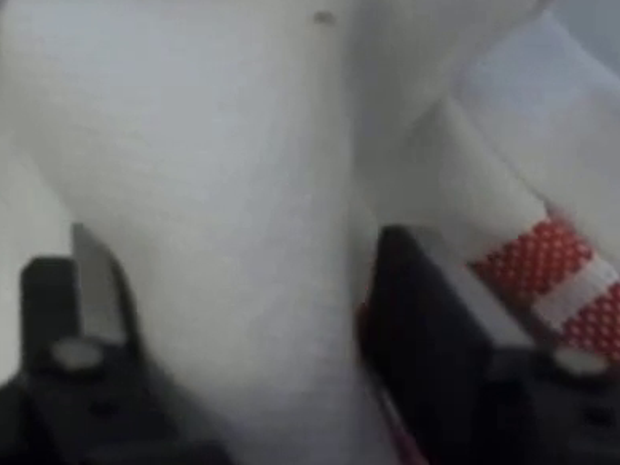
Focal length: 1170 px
Query: depth of the spot at pixel (251, 325)
In centimeters, please. Use a full sentence.
Result: The spot at pixel (251, 325) has a depth from the camera of 13.3cm.
Query: The spot at pixel (223, 188) vs the spot at pixel (469, 51), which is nearer the lens? Use a full sentence.
Result: Between the spot at pixel (223, 188) and the spot at pixel (469, 51), the one closer to the camera is the spot at pixel (223, 188).
Query: The spot at pixel (0, 338) closer than the spot at pixel (117, 85)? Write 1 for yes and 0 for no.
Result: 0
Query: Estimate depth: the spot at pixel (459, 156). In centimeters, please. Use a full sentence.
Result: In this image, the depth of the spot at pixel (459, 156) is roughly 17.5cm.
